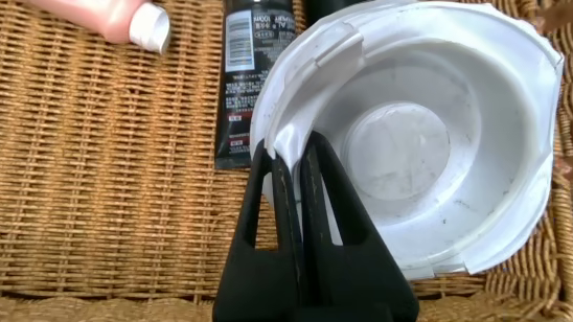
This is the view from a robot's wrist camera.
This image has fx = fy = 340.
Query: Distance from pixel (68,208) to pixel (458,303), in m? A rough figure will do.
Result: It's about 0.26 m.
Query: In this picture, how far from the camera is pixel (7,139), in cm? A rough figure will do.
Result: Estimated at 20 cm.
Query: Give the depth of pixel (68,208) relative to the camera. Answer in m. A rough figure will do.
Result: 0.20 m.
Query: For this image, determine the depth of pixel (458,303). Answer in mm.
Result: It's roughly 236 mm from the lens.
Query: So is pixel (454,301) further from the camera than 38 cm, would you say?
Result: Nope
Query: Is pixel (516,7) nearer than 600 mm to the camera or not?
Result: Yep
